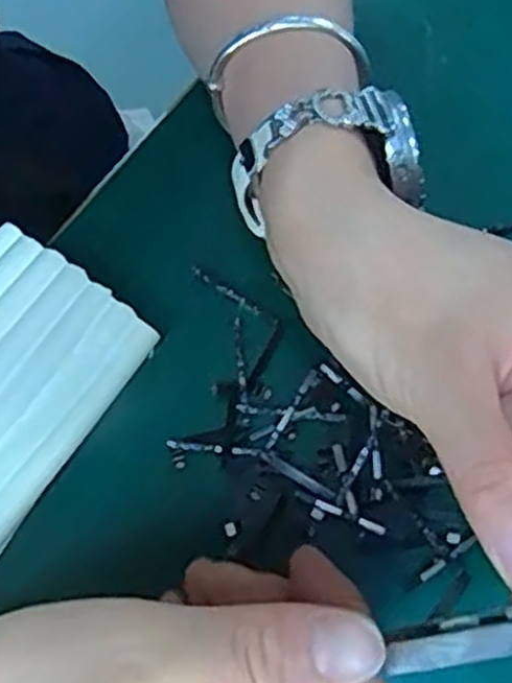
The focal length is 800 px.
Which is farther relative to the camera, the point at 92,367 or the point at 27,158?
the point at 27,158

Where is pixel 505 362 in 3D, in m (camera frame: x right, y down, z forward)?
(0.062, 0.005, 0.198)

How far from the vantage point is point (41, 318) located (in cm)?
29.7

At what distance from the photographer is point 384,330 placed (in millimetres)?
201

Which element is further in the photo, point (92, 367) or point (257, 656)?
point (92, 367)

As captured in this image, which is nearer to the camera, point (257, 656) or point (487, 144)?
point (257, 656)

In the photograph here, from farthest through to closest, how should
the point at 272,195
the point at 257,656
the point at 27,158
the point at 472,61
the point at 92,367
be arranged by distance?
the point at 472,61 > the point at 27,158 > the point at 92,367 > the point at 272,195 > the point at 257,656

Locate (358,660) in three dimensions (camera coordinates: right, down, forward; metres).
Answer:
(0.023, 0.070, 0.186)

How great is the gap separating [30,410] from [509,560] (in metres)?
0.174

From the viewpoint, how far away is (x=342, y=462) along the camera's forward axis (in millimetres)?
286

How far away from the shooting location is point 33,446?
0.287 meters

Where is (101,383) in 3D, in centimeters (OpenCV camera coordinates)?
(-5.5, 1.4, 29.3)

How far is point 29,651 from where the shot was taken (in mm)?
188

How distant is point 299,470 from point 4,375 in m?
0.111

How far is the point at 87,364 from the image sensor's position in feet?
0.963

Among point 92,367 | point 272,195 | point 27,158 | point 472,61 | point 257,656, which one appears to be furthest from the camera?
point 472,61

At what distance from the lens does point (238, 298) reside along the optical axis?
0.309m

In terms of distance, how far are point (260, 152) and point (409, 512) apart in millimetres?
133

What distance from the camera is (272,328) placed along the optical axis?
1.000 ft

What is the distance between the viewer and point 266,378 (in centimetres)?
29.8

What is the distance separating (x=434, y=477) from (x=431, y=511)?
0.45 inches

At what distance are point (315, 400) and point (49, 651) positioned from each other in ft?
0.441
